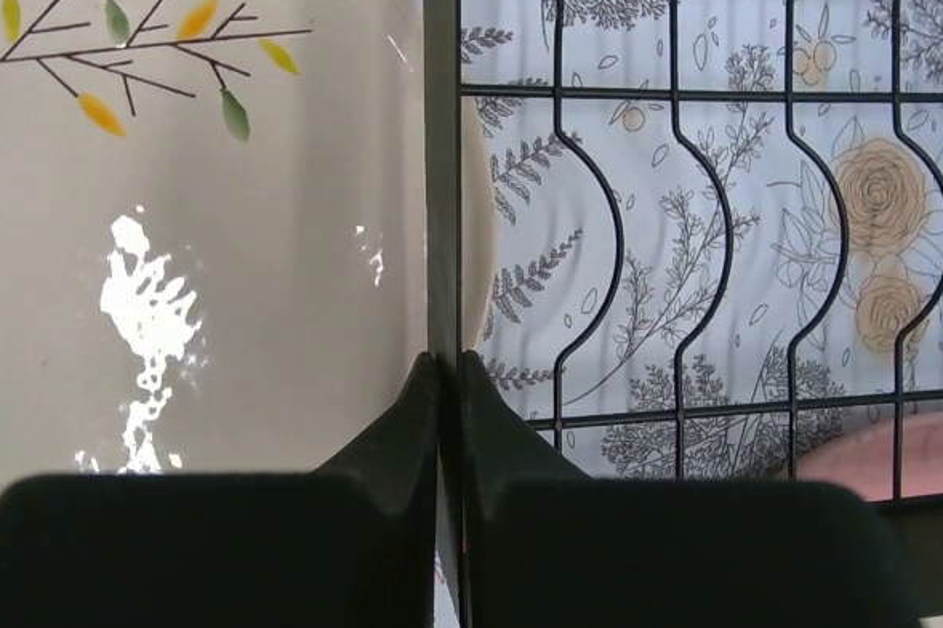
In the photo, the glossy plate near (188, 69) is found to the left of the gripper.
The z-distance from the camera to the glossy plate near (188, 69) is 165 mm.
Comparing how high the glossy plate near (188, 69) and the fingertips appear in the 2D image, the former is higher.
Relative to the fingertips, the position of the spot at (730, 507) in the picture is lower.
